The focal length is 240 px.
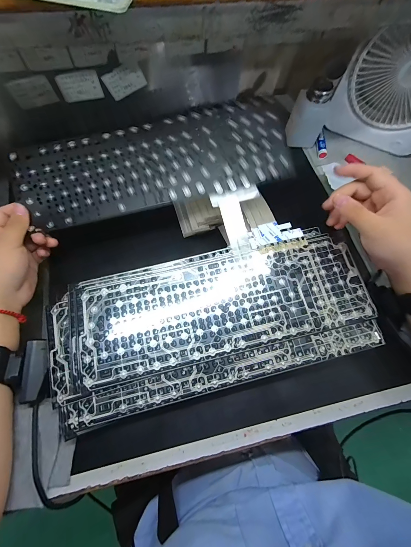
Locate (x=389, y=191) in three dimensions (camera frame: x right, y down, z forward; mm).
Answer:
(210, -94, 270)

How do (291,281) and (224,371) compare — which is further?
(291,281)

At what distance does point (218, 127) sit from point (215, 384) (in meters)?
0.334

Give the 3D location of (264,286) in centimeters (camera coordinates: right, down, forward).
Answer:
(7.7, 1.7, 31.3)

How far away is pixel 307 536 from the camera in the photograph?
0.725 feet

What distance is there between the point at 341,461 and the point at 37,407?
1.708 feet

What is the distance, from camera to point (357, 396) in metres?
0.309

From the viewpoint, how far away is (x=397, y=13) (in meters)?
0.236

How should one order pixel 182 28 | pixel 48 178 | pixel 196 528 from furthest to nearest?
pixel 48 178 → pixel 196 528 → pixel 182 28

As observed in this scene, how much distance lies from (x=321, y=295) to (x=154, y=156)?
0.289 meters

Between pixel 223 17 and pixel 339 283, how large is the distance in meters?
0.310

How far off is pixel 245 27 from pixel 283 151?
0.145m

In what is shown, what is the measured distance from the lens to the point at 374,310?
1.012ft

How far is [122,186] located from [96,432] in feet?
1.013

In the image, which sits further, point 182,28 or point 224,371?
point 224,371

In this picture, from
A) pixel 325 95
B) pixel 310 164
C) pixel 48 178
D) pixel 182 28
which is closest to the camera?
pixel 182 28

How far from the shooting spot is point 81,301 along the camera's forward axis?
0.299 metres

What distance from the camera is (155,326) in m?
0.291

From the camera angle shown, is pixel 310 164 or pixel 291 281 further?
pixel 310 164

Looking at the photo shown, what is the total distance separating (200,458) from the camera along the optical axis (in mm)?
277

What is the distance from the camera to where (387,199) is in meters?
0.274

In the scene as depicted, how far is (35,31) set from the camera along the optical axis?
19.4 cm

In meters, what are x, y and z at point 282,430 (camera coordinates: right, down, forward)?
(0.094, 0.192, 0.291)
